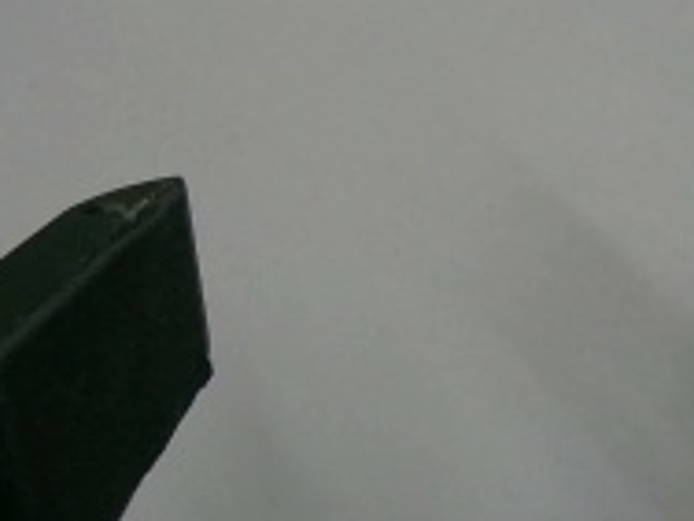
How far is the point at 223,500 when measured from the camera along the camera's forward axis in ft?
0.529

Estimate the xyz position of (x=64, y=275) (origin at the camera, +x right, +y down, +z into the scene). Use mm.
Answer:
(-25, 1, 78)

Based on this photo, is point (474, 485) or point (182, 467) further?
point (182, 467)

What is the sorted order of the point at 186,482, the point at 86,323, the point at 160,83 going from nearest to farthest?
the point at 86,323, the point at 186,482, the point at 160,83

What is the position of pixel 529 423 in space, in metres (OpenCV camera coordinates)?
(0.033, 0.029, 0.141)

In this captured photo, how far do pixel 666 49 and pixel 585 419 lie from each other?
0.274ft

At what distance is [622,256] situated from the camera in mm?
148

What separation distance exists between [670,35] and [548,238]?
0.056 metres

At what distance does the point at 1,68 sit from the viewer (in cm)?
26.3

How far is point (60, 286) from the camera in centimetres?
7.6

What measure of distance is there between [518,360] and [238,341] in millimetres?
62

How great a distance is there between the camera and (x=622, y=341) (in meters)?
0.140

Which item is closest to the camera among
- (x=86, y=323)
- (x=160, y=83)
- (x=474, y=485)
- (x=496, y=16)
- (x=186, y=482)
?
(x=86, y=323)

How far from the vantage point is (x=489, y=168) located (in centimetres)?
17.0

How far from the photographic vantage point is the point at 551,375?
0.143m

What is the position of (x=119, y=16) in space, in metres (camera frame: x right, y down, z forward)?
(-0.066, -0.073, 0.251)

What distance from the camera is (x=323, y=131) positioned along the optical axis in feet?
0.642

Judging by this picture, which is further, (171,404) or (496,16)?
(496,16)

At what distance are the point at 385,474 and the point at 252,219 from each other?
70 millimetres

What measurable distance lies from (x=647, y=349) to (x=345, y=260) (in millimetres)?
67

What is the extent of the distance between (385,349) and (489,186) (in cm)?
4.0

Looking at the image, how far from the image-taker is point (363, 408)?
0.516ft
